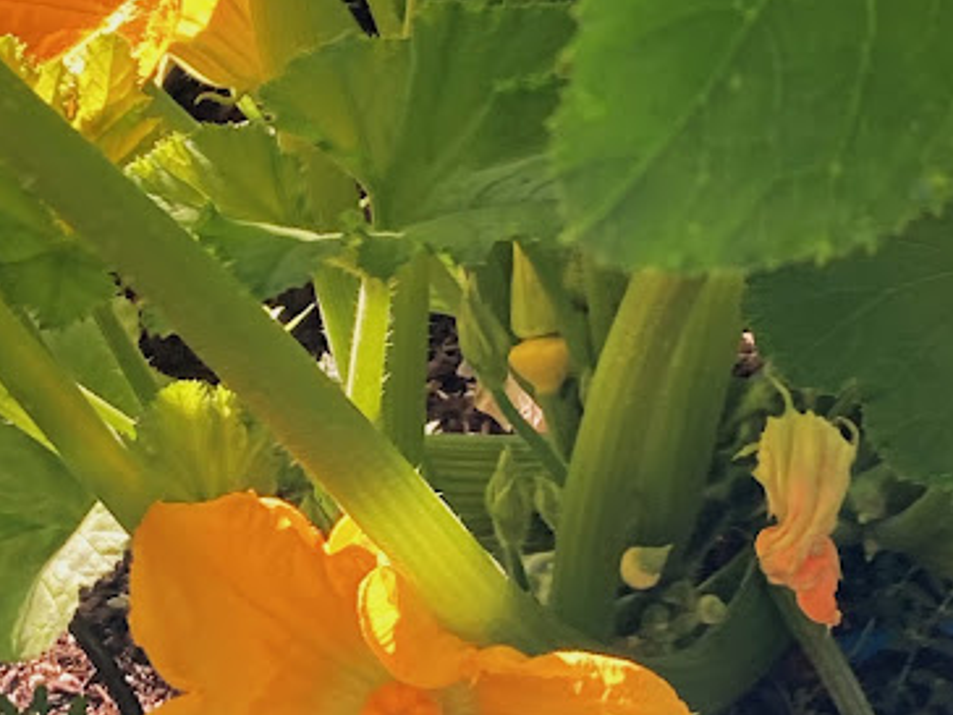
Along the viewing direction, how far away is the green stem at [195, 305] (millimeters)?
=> around 688 millimeters
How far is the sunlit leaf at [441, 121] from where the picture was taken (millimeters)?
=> around 751 millimeters
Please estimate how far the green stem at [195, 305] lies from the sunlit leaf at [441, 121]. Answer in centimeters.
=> around 9.8 centimeters
